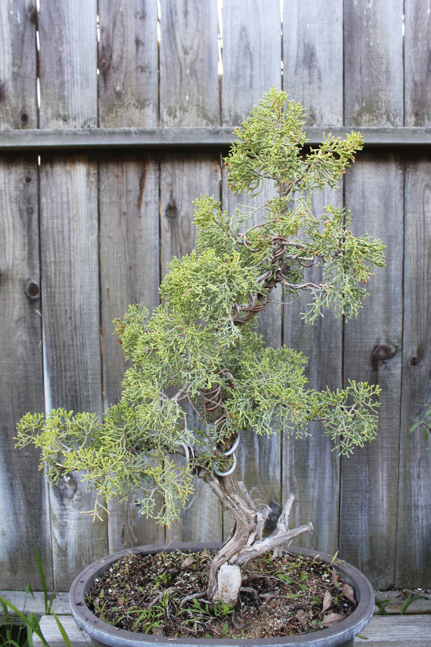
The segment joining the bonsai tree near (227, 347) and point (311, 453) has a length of 47.1 centimeters.
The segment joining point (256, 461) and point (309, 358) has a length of 24.0 centimeters.
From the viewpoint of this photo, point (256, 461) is 117.3 centimeters away.
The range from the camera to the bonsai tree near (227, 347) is 80.9 centimeters.
